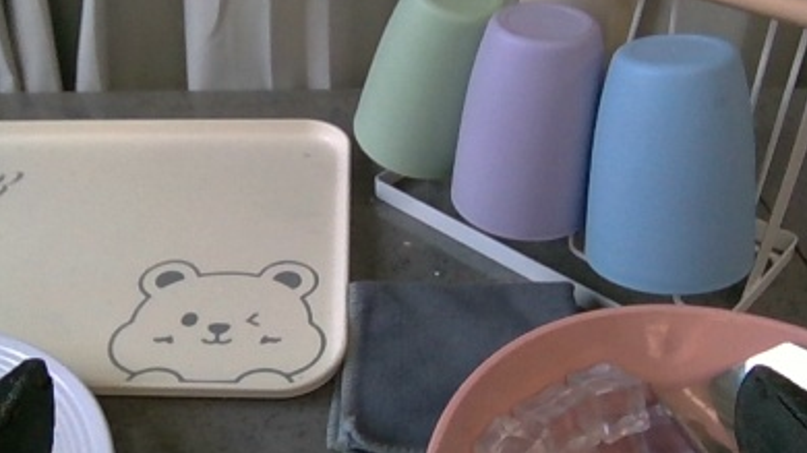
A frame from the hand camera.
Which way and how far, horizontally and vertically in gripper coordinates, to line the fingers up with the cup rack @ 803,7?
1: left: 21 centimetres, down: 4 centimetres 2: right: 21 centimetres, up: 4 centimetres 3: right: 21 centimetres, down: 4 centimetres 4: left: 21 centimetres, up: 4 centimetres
3: right: 21 centimetres, down: 4 centimetres
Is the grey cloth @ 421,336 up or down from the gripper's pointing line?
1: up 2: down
2: down
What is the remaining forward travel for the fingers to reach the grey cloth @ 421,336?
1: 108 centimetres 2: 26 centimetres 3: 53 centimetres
2: 26 centimetres
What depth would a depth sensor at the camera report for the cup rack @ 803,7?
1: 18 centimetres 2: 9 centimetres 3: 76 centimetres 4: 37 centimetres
4: 37 centimetres
